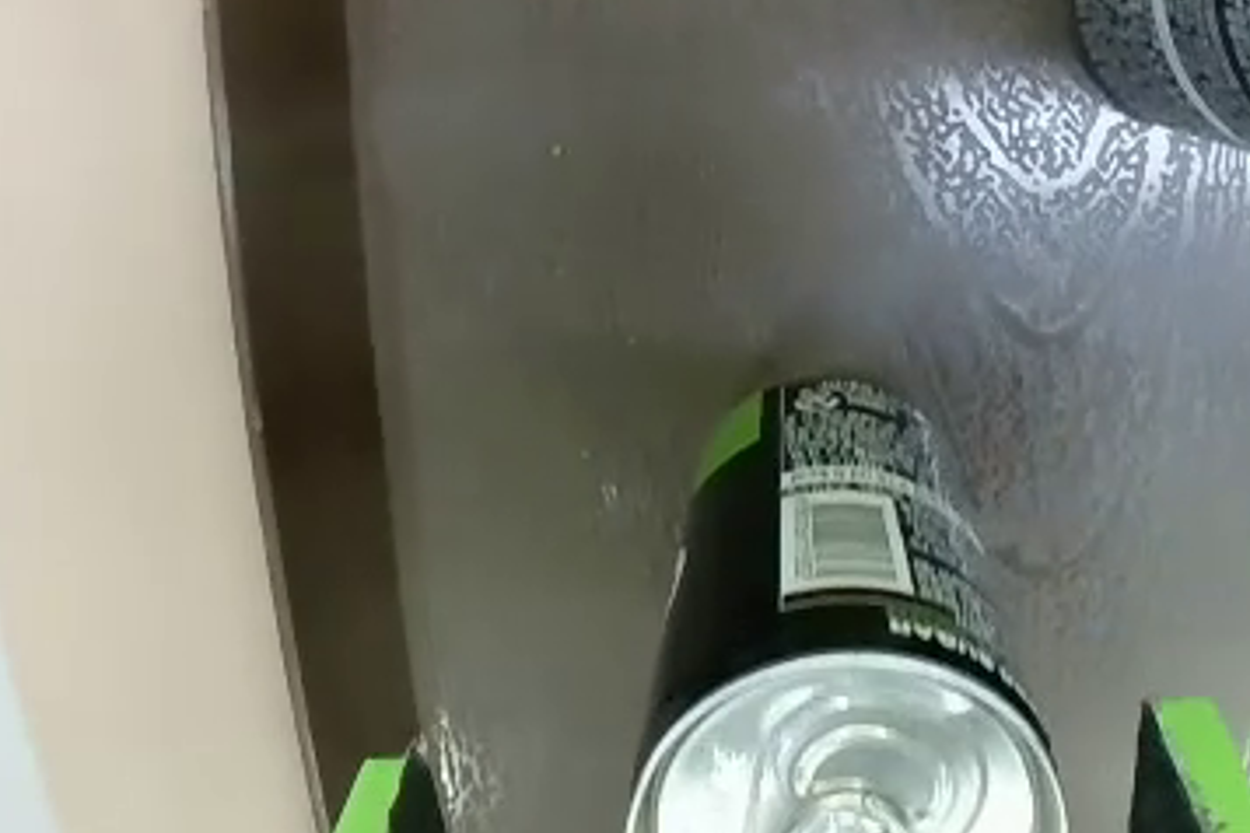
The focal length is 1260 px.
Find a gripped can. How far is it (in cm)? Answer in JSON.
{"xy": [845, 824], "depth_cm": 14.2}
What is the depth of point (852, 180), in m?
0.233
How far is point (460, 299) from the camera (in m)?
0.244
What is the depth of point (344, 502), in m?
0.248
